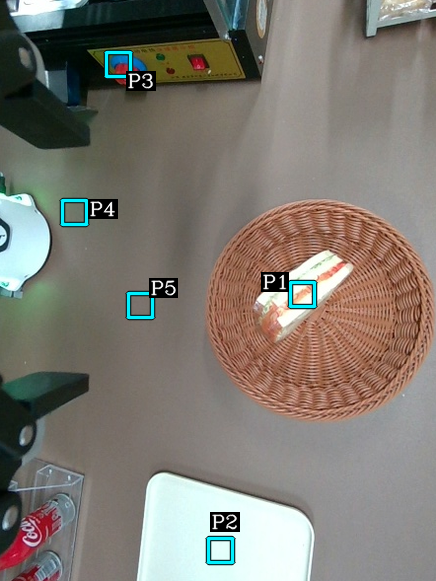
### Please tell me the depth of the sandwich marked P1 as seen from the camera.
47.3 cm

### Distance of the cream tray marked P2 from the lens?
58.2 cm

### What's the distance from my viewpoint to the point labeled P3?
59.1 cm

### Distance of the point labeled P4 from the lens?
70.1 cm

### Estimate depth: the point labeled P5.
64.9 cm

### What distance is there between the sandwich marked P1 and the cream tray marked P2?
42.2 cm

